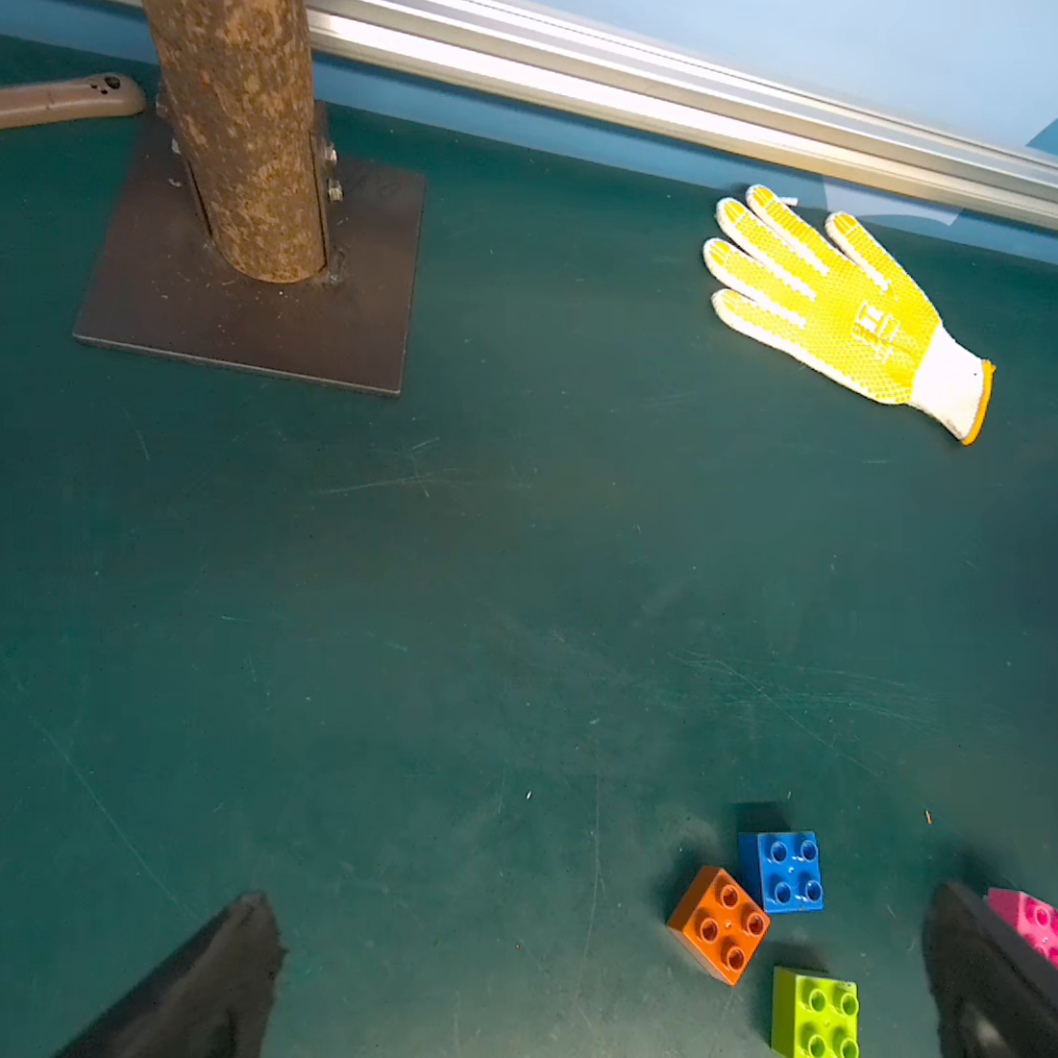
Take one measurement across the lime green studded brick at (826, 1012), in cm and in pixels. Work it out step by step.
Physical span ≈ 3.7 cm
Opposite edges: (774, 1012), (857, 1012)
Span in pixels = 857 - 774 = 83 px
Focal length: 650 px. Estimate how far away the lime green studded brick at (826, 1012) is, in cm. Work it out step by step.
Depth = focal length × physical span / span in pixels = 650 × 3.7 / 83 = 29.0 cm
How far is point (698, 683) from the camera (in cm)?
32.9
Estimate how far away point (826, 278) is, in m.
0.44
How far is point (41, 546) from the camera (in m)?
0.27
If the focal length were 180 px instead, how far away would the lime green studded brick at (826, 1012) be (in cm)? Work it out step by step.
Depth = focal length × physical span / span in pixels = 180 × 3.7 / 83 = 8.0 cm
